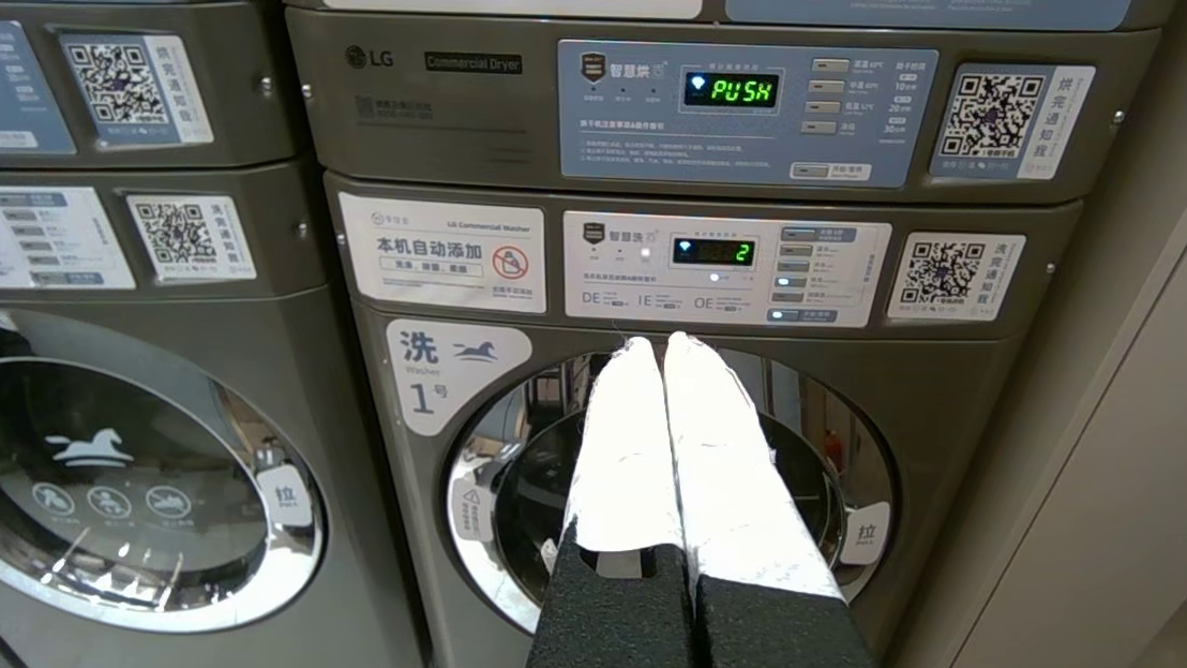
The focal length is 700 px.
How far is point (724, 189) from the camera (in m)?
0.58
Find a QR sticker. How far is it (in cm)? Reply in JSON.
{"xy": [189, 223], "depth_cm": 65.8}
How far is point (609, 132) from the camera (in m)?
0.56
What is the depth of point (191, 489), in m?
0.88
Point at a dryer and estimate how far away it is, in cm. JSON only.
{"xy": [155, 529], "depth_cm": 92.6}
